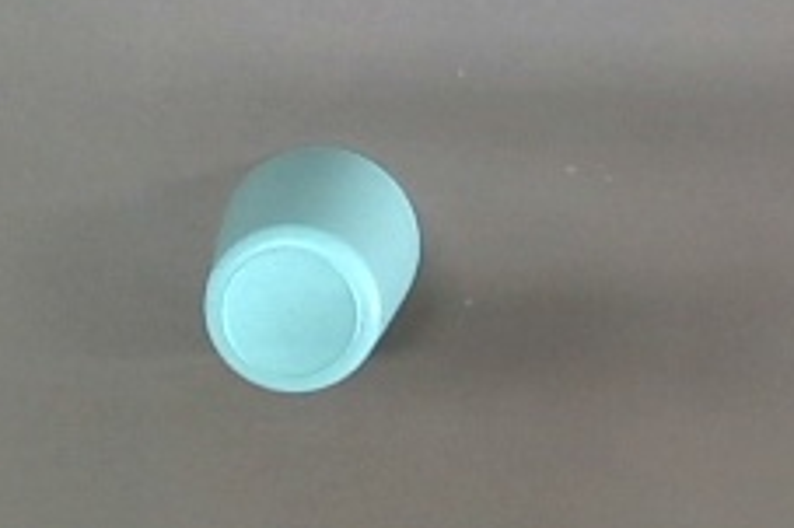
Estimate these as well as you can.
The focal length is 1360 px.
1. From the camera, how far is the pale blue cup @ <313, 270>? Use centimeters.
42.8 centimetres
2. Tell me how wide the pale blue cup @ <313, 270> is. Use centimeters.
6.2 centimetres
